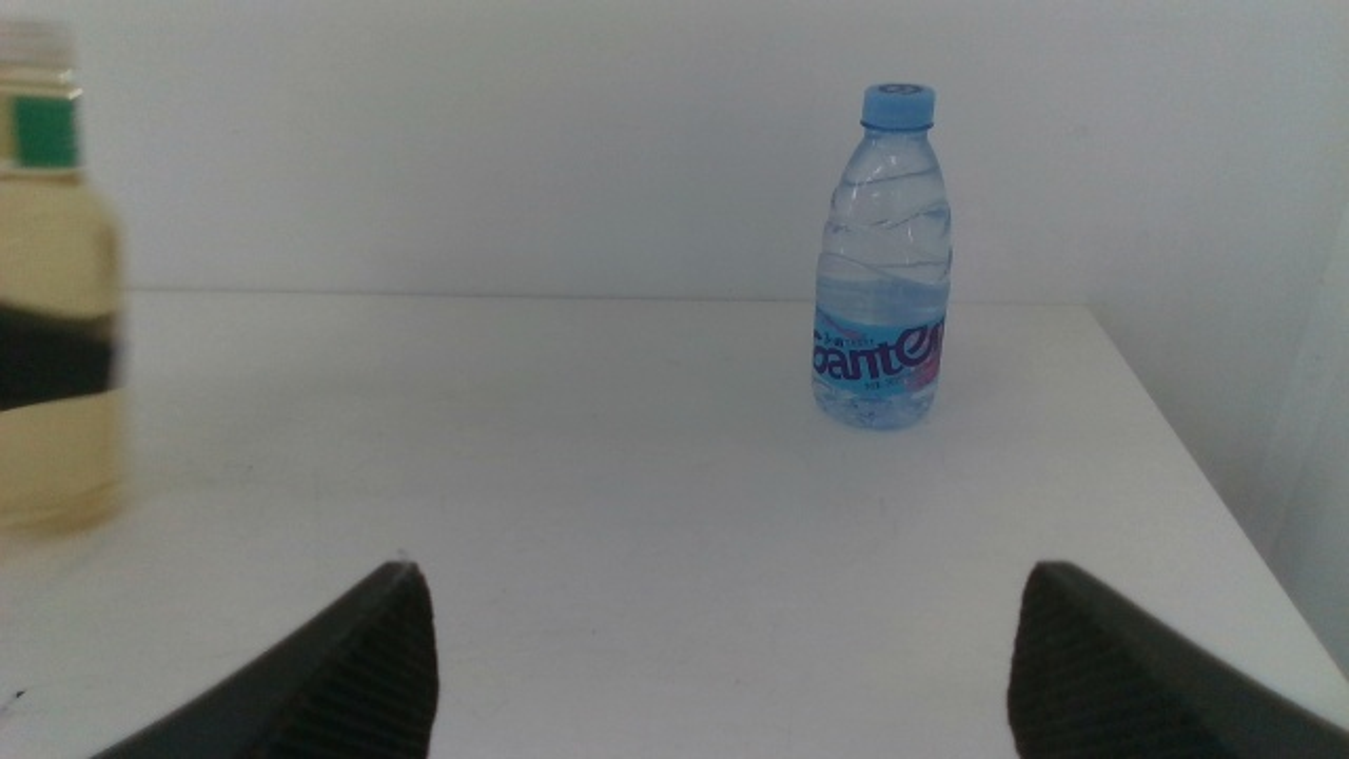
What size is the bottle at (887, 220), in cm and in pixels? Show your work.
True size ~ 16.5 cm
Endpoints: (871, 427), (898, 85)
Size in pixels = sqrt((898 - 871)**2 + (427 - 85)**2) = 343 px
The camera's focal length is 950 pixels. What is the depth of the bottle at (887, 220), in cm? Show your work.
Depth = focal length * true size / size in pixels = 950 * 16.5 / 343 = 45.7 cm
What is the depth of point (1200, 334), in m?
0.625
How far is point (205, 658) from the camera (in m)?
0.352
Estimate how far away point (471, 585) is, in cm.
38.9
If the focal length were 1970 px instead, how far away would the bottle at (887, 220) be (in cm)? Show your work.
Depth = focal length * true size / size in pixels = 1970 * 16.5 / 343 = 94.8 cm
